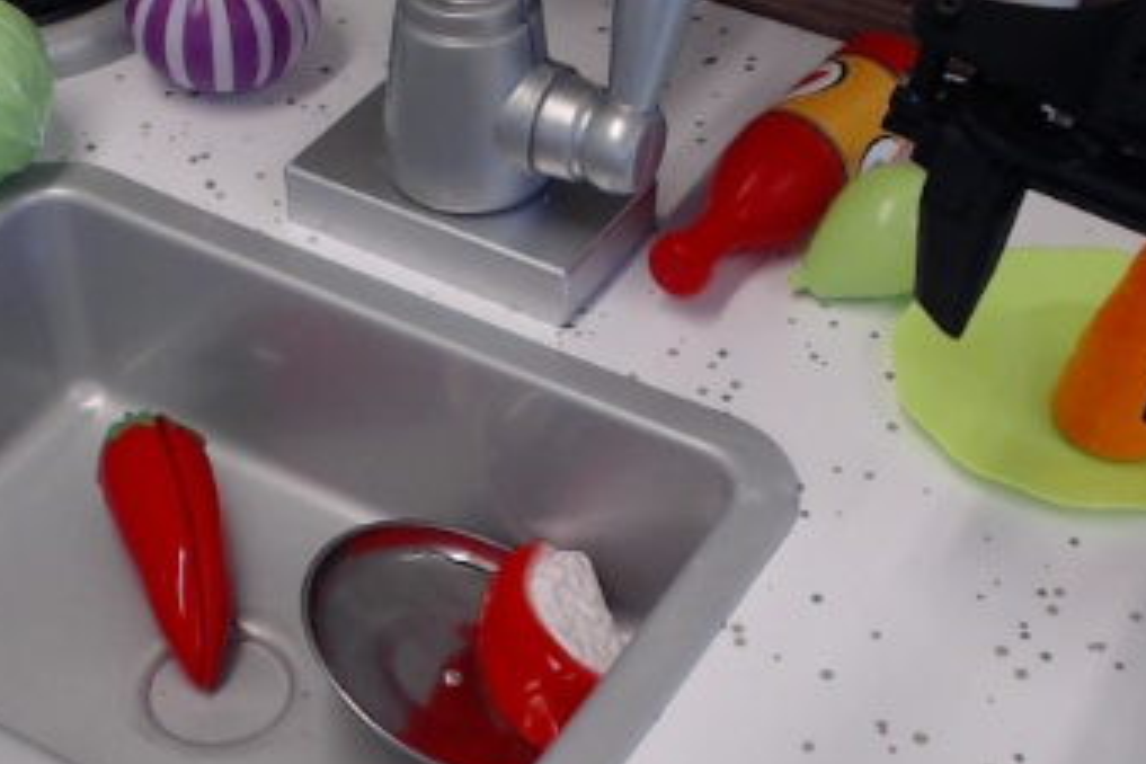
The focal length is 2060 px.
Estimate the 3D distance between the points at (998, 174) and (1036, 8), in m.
0.03
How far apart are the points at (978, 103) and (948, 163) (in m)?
0.01
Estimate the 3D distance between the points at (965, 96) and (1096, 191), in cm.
3.1
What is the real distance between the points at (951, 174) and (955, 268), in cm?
2.4
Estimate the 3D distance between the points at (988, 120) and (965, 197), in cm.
1.6
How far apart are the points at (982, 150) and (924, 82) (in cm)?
2.0
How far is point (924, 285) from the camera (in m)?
0.42
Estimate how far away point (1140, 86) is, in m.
0.37
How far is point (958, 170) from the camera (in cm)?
39.7
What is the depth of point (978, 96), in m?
0.39
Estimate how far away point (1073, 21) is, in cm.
39.2
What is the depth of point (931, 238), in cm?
41.2
